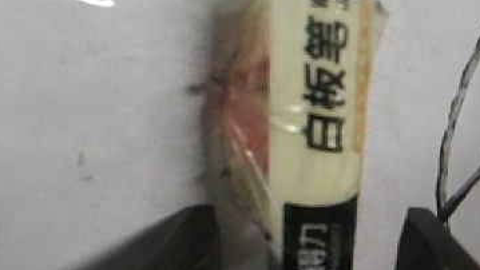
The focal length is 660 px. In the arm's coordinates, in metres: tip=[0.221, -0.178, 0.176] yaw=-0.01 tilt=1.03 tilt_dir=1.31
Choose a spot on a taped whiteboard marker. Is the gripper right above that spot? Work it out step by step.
Taped whiteboard marker: pixel (321, 108)
Going straight down, the gripper lands at: (312, 254)
Error right in the image ≈ -0.010 m
Error up in the image ≈ 0.013 m
Image right, in the arm's axes = (cos(yaw), sin(yaw)) = (cos(-0.01), sin(-0.01)) = (1.000, -0.010)
Image up, in the arm's axes = (-sin(yaw), cos(yaw)) = (0.010, 1.000)
Move = error right * image right + error up * image up = -0.010 * (1.000, -0.010) + 0.013 * (0.010, 1.000) = (-0.010, 0.013) m
Goal = tip + move = (0.221, -0.178) + (-0.010, 0.013) = (0.211, -0.165) m
Distance to move = sqrt((-0.010)^2 + 0.013^2) = 0.016 m
Lined up (within 0.02 m)? 0.016 < 0.02, so yes
